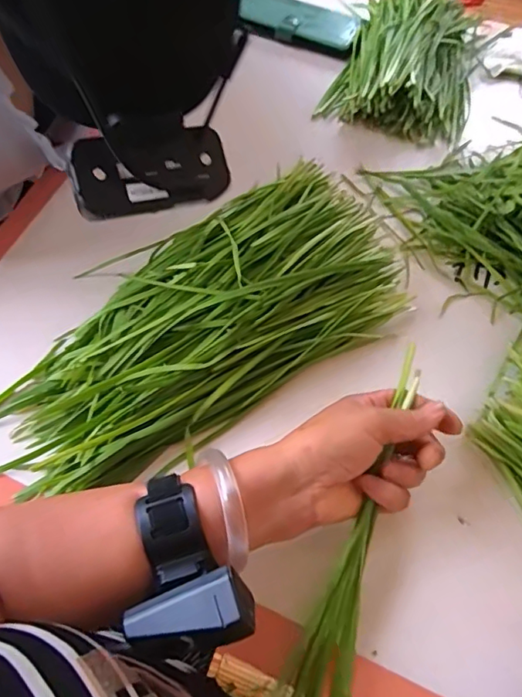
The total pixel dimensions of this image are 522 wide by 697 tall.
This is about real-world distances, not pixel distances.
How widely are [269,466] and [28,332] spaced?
245mm

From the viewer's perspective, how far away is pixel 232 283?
0.41 m

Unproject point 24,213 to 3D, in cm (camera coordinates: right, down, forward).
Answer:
(-22.7, -12.9, 47.7)

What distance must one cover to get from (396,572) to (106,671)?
0.21m

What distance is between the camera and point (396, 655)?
34.4 cm

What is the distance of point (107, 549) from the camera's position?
29.5 cm

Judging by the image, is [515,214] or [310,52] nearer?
[515,214]

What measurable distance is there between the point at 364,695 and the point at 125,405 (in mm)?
239

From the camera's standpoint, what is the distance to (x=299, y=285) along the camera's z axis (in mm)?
414

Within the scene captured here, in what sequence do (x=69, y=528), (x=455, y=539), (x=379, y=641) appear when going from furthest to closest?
(x=455, y=539), (x=379, y=641), (x=69, y=528)

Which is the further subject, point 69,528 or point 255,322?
point 255,322

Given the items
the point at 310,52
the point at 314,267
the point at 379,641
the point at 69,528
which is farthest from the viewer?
the point at 310,52

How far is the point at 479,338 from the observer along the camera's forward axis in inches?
18.36

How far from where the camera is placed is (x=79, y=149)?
12.04 inches

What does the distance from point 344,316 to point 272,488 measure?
167 millimetres

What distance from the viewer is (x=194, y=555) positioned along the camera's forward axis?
30.1 centimetres

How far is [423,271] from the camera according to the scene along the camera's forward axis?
1.617 feet

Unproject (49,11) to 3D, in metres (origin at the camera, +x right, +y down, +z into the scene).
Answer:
(-0.105, -0.167, 0.247)

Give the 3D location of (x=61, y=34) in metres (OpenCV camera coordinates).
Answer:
(-0.107, -0.168, 0.268)

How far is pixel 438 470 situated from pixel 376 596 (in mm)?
101

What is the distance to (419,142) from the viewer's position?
0.58 m

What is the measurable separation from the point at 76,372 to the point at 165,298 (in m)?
0.09

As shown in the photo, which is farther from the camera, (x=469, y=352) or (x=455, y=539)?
(x=469, y=352)
